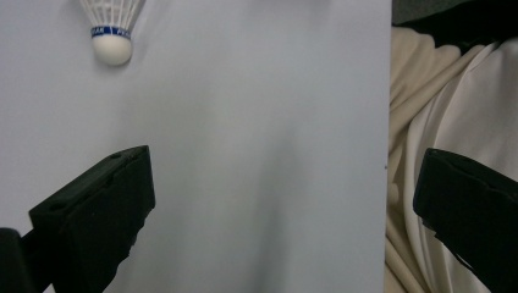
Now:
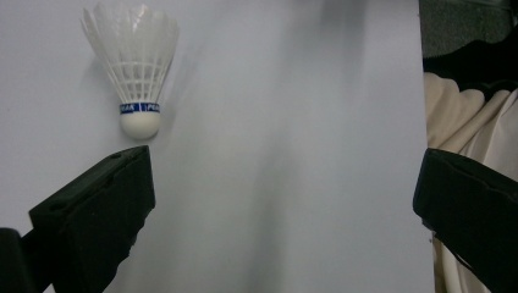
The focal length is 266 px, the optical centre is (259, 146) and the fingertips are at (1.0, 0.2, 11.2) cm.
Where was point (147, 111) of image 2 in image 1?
[117, 35]
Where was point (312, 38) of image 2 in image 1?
out of view
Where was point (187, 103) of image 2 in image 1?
[159, 37]
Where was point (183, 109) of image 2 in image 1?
[155, 43]
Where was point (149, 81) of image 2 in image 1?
[119, 6]
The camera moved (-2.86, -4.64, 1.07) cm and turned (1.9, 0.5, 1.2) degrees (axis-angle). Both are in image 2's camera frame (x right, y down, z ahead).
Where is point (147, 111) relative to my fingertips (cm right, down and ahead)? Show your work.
Same point in image 1: (117, 35)
Lens distortion: small
Corrected for the turn = (117, 35) rotated by (-1.9, -0.5, -1.2) degrees = (114, 48)
Shift in y = 48 - 111 = -63 px
Pixels from centre = 48 - 146 = -98 px
Depth = (focal length * move down - pixels from centre * move ahead) / shift = (266 * (-4.64) - (-98) * 1.07) / (-63) = (-1234.24 - (-104.86)) / (-63) = -1129.38 / (-63) = 17.9 cm
Right of the camera = (x - centre x) * depth / focal length = (147 - 259) * 17.9 / 266 = -7.5 cm
Down from the camera = (y - centre y) * depth / focal length = (111 - 146) * 17.9 / 266 = -2.4 cm
Offset = (right, down, depth) - fingertips = (-7.5, -2.4, 17.9) - (1.0, 0.2, 11.2) = (-8.5, -2.6, 6.7) cm
Between the fingers? no
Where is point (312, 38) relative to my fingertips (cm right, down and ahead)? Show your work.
Same point in image 1: out of view, so can't triangulate
Depth by eye: about 23.1 cm
Right of the camera = (x - centre x) * depth / focal length = (312 - 259) * 23.1 / 266 = 4.6 cm
Down from the camera = (y - centre y) * depth / focal length = (38 - 146) * 23.1 / 266 = -9.4 cm
Offset = (right, down, depth) - fingertips = (4.6, -9.4, 23.1) - (1.0, 0.2, 11.2) = (3.6, -9.6, 11.9) cm
Between the fingers? no
